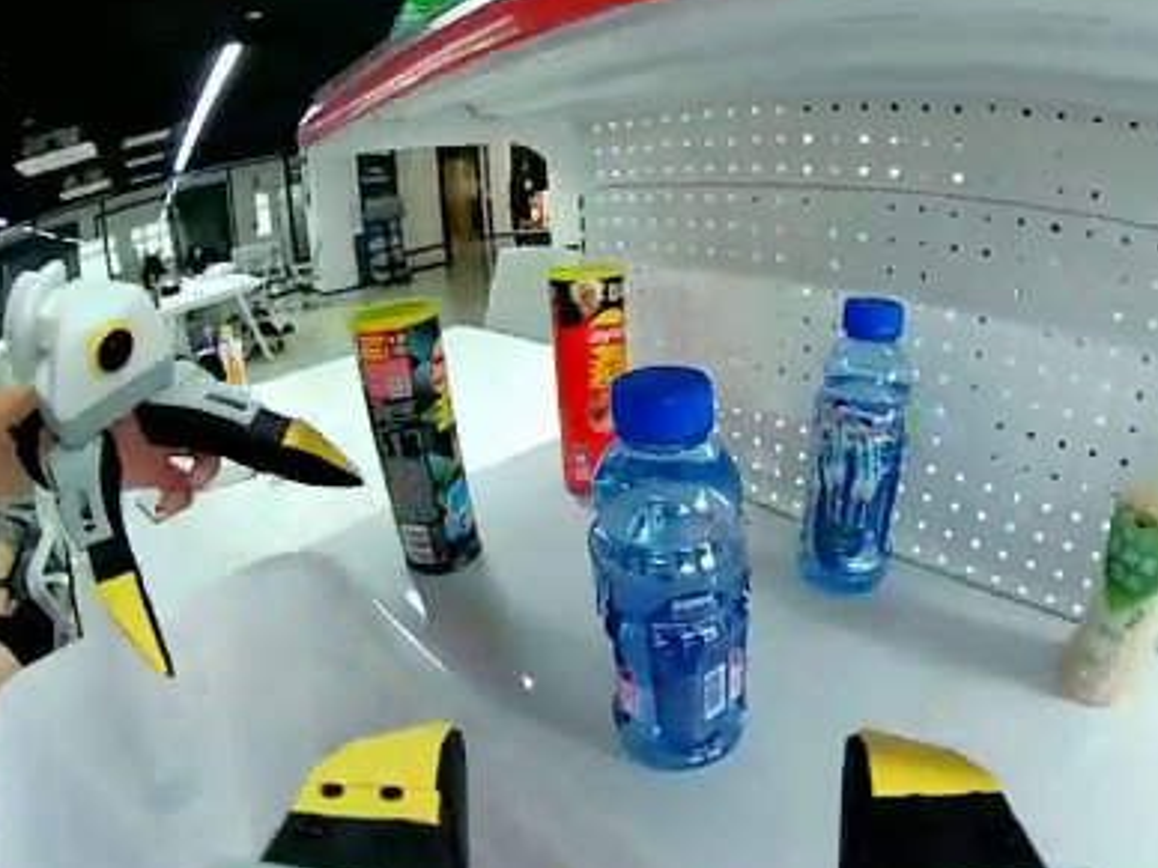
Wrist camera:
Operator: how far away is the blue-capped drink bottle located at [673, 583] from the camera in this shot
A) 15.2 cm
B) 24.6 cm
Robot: B)
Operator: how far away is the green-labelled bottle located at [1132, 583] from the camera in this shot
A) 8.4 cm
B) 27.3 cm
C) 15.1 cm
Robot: B)
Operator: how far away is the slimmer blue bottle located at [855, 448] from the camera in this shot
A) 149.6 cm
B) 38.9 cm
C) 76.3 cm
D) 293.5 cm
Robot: B)
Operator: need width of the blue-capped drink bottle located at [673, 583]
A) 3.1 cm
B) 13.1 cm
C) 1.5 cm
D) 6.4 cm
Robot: D)
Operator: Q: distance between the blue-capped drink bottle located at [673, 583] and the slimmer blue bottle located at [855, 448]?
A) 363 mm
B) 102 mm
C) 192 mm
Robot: C)
